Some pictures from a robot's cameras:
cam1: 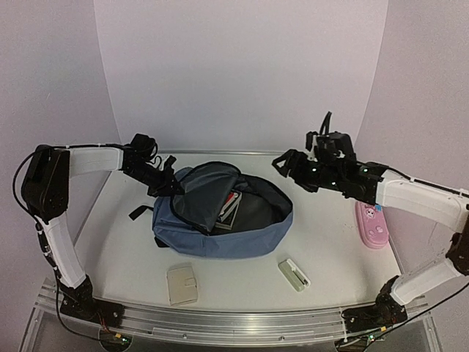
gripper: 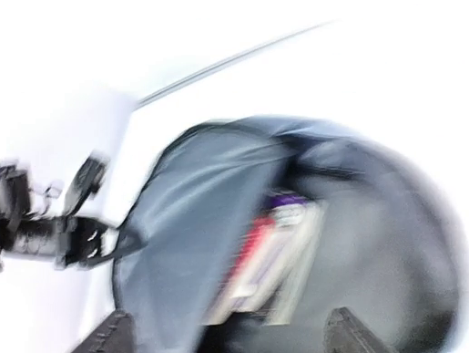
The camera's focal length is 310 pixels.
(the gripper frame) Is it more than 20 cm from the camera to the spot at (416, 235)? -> yes
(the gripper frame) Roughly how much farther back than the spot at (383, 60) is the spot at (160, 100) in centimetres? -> about 37.6 cm
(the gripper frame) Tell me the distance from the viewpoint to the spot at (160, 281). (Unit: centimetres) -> about 32.4 cm
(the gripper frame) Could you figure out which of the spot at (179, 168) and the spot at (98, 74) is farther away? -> the spot at (98, 74)
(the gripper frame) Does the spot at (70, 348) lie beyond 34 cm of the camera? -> yes
